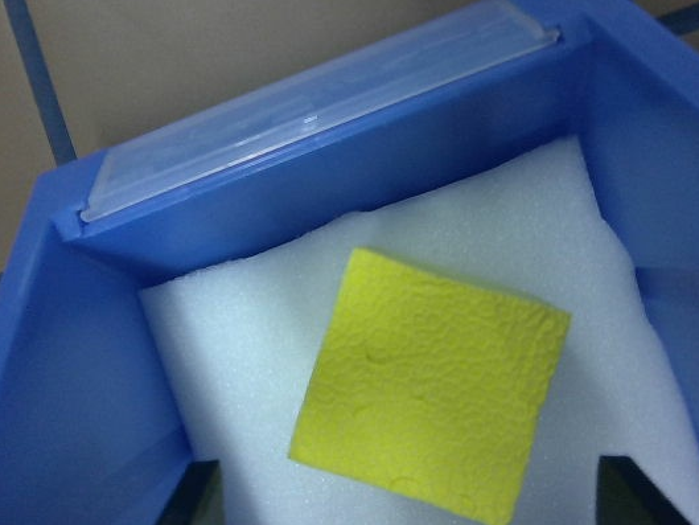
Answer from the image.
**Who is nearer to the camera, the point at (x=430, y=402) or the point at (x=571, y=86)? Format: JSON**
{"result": "point at (x=430, y=402)"}

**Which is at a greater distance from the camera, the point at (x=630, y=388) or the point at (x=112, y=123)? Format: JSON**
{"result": "point at (x=112, y=123)"}

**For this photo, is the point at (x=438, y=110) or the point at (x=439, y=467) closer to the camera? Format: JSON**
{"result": "point at (x=439, y=467)"}

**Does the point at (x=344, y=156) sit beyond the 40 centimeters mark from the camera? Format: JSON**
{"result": false}

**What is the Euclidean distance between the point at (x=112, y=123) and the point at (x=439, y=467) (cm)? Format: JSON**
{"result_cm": 20}

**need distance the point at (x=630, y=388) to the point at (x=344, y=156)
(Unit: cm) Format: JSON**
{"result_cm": 13}

